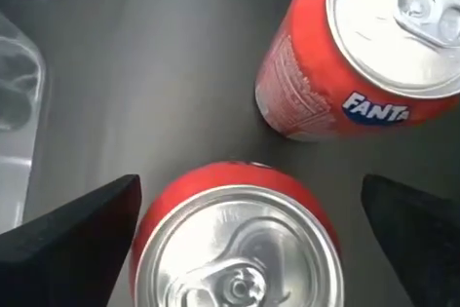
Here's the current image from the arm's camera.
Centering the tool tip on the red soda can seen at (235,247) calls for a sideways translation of 0.3 in left.
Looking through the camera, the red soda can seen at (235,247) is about 3.0 in away.
